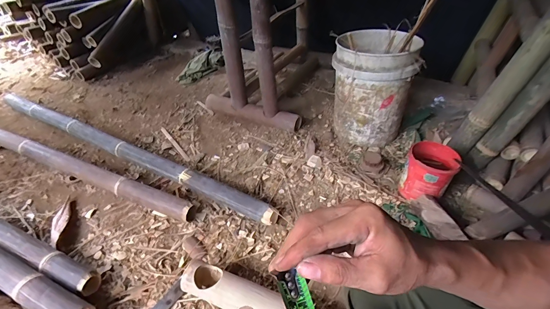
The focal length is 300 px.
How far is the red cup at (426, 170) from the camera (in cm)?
94.9
